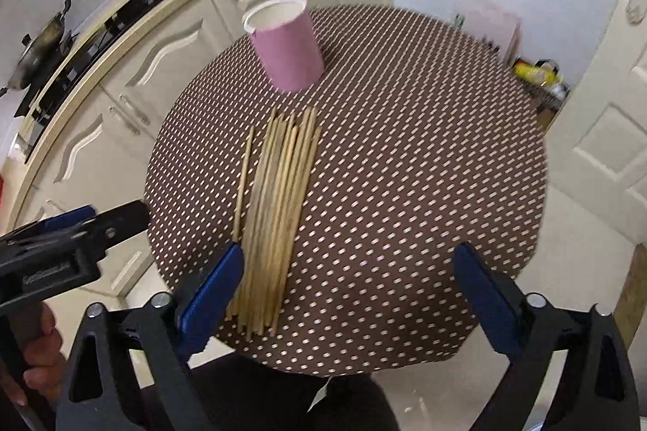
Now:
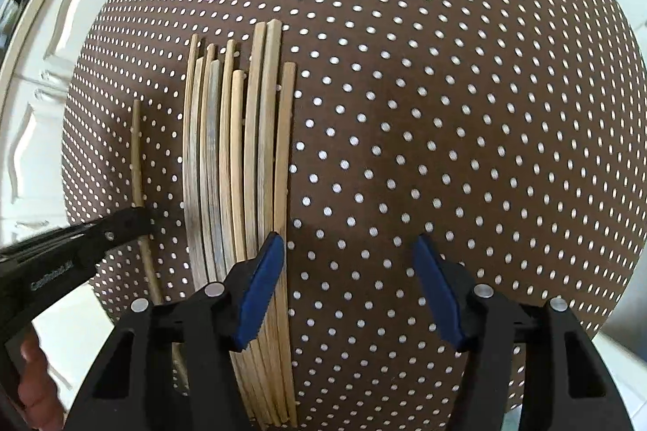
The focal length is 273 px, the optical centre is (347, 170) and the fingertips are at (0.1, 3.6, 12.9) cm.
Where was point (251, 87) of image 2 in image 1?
[300, 134]
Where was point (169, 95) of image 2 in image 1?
[254, 133]
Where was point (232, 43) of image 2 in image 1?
[293, 115]
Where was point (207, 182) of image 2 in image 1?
[267, 184]
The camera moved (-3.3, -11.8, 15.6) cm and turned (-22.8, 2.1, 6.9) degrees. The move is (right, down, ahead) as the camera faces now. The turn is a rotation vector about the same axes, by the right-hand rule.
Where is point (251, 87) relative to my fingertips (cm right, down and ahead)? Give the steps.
In image 1: (300, 134)
Lens distortion: too large to triangulate
Estimated depth ~ 12.2 cm
Right of the camera ~ -4.7 cm
Down from the camera ~ -4.0 cm
From the fingertips = (right, down, depth) - fingertips = (-4.7, -4.0, 12.2) - (0.1, 3.6, 12.9) = (-4.8, -7.6, -0.7) cm
If I closed now, would that point be between the fingertips? no
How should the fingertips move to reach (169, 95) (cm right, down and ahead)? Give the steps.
In image 1: (254, 133)
Lens distortion: too large to triangulate
Estimated depth ~ 13.1 cm
Right of the camera ~ -10.5 cm
Down from the camera ~ -4.4 cm
From the fingertips = (right, down, depth) - fingertips = (-10.5, -4.4, 13.1) - (0.1, 3.6, 12.9) = (-10.6, -8.0, 0.2) cm
If I closed now, would that point be between the fingertips? no
